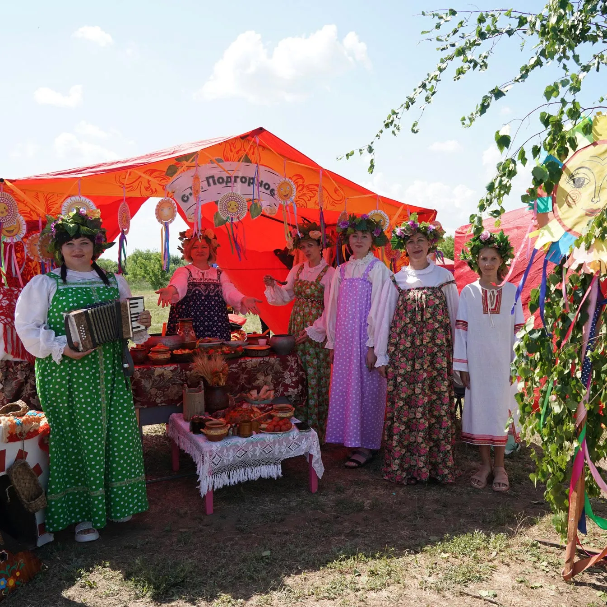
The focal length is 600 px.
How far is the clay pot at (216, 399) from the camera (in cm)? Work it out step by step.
Opposite edges: (210, 385), (210, 413)
Physical span: about 22.8 cm
Span in pixels = 413 - 385 = 28 px
Depth = focal length * physical span / span in pixels = 600 * 22.8 / 28 = 488.6 cm
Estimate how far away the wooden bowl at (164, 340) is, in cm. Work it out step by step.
Opposite edges: (143, 343), (183, 342)
Physical span: about 35.7 cm
Span in pixels = sqrt((183 - 143)^2 + (343 - 342)^2) = 40 px
Depth = focal length * physical span / span in pixels = 600 * 35.7 / 40 = 535.5 cm
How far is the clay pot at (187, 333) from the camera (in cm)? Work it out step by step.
Opposite edges: (183, 318), (191, 349)
Physical span: about 30.3 cm
Span in pixels = sqrt((191 - 183)^2 + (349 - 318)^2) = 32 px
Depth = focal length * physical span / span in pixels = 600 * 30.3 / 32 = 568.1 cm
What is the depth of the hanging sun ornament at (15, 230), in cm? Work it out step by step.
Opposite edges: (18, 214), (18, 241)
Physical span: about 19.3 cm
Span in pixels = 241 - 214 = 27 px
Depth = focal length * physical span / span in pixels = 600 * 19.3 / 27 = 428.9 cm
